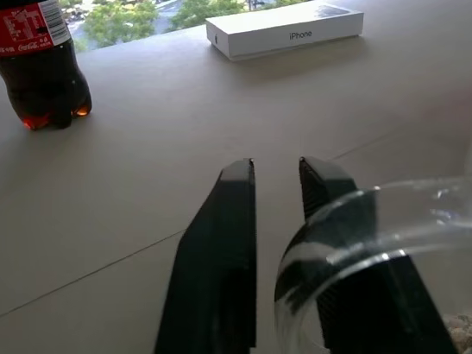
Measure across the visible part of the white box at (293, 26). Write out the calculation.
Real size ~ 19.0 cm
Edge pixels: (210, 41), (364, 14)
Apparent size = sqrt((364 - 210)**2 + (41 - 14)**2) = 156 px
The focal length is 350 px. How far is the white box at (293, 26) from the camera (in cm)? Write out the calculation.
Depth = focal length * real size / apparent size = 350 * 19.0 / 156 = 42.6 cm
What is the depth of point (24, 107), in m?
0.27
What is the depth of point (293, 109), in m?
0.28
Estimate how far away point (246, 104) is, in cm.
29.7
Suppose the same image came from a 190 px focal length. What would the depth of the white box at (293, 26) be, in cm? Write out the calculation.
Depth = focal length * real size / apparent size = 190 * 19.0 / 156 = 23.1 cm
